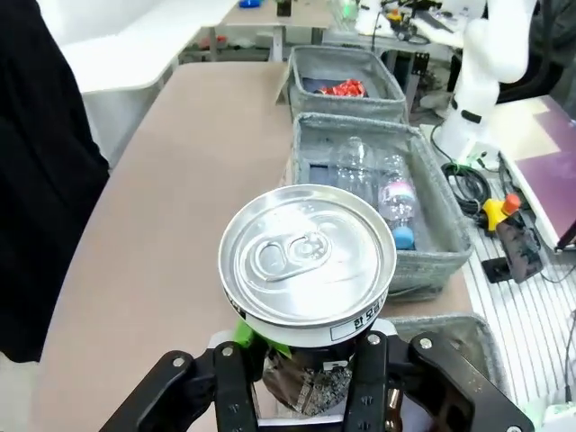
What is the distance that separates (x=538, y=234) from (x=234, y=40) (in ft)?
9.316

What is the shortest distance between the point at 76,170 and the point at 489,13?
2.997 feet

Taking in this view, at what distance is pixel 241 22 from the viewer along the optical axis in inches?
56.69

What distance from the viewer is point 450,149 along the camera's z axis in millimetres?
801

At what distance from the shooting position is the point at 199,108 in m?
0.693

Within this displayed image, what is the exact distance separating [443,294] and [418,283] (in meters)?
0.083

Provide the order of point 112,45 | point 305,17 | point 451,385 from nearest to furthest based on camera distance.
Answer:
point 451,385, point 112,45, point 305,17

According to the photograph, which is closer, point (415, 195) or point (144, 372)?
point (144, 372)

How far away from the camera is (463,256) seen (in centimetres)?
33.8

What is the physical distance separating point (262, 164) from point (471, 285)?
48.2 centimetres

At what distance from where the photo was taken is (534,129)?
0.805 meters

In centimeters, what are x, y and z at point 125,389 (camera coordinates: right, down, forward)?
(-19.4, 20.0, 31.8)

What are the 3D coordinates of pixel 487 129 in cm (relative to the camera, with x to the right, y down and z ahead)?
(54.9, -25.4, 76.0)

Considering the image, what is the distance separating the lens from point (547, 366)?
1.476 ft

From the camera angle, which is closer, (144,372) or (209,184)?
(144,372)

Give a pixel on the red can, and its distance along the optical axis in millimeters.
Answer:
(340, 87), 688 millimeters

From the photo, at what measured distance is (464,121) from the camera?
2.389 ft

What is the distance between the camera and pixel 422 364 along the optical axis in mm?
94
